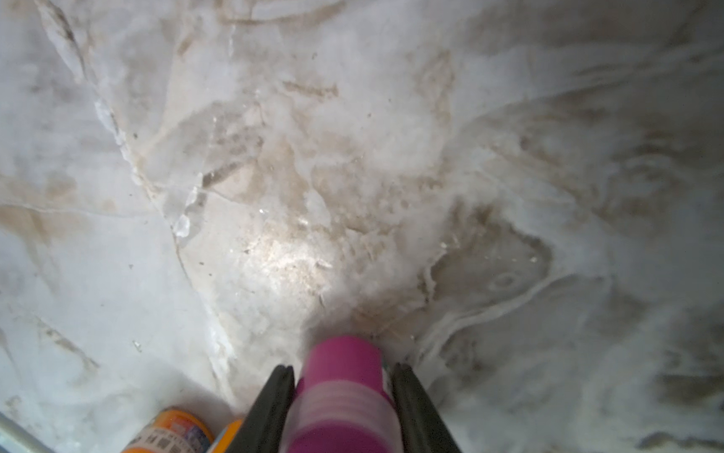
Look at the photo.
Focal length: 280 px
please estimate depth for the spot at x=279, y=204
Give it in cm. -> 9.8 centimeters
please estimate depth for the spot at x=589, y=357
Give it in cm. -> 9.5 centimeters
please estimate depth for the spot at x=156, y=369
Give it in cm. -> 11.7 centimeters
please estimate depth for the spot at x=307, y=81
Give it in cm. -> 9.0 centimeters
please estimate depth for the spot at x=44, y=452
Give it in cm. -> 13.4 centimeters
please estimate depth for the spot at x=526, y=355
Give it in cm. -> 9.7 centimeters
